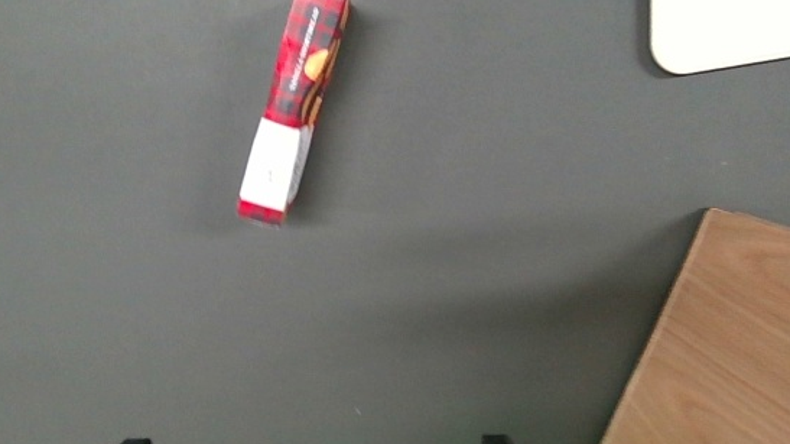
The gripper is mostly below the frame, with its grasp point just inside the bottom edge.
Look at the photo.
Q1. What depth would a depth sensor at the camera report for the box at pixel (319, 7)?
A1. Approx. 0.457 m

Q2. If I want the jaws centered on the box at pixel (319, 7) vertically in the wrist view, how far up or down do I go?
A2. Up 0.207 m

